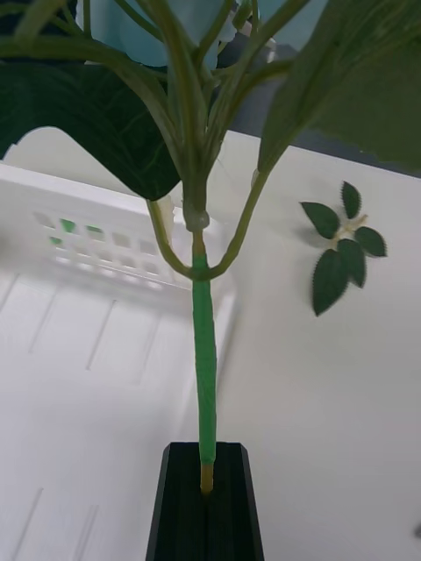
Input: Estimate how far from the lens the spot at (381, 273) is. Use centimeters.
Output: Along the camera's viewing axis, the spot at (381, 273) is 39.1 cm out.
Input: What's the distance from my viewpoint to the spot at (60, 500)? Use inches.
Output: The estimated depth of the spot at (60, 500) from the camera is 11.6 in.
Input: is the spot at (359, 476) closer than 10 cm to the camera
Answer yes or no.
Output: No
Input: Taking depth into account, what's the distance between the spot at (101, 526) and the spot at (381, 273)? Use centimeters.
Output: Between the spot at (101, 526) and the spot at (381, 273), the distance is 37.6 cm.
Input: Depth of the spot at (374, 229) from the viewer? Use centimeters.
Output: The z-distance from the camera to the spot at (374, 229) is 41.0 cm.
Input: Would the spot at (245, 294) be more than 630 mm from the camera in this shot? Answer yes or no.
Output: No
